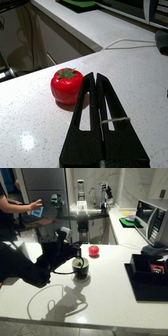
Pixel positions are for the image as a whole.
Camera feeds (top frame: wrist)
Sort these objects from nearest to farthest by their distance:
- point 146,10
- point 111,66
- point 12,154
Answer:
point 12,154
point 111,66
point 146,10

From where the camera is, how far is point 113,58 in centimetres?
50.3

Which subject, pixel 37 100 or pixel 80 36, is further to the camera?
pixel 80 36

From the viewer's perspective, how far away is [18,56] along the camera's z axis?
1.654 meters

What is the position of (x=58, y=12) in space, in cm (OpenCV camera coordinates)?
(-12.8, -36.4, 87.1)

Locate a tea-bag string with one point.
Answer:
(115, 119)

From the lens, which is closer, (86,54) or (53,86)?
(53,86)

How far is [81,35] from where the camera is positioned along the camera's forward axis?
0.676m

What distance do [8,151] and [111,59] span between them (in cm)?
35.4

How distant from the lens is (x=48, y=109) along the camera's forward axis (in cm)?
35.9

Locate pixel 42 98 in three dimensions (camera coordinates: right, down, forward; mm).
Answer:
(-95, 33, 387)

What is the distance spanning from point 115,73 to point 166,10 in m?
0.308

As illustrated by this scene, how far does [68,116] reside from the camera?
13.38 inches

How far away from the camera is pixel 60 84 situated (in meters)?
0.334

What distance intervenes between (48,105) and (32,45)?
1.418 meters

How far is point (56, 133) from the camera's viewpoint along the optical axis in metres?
0.312

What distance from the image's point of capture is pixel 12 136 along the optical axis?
0.311 metres

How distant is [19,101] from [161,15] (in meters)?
0.531
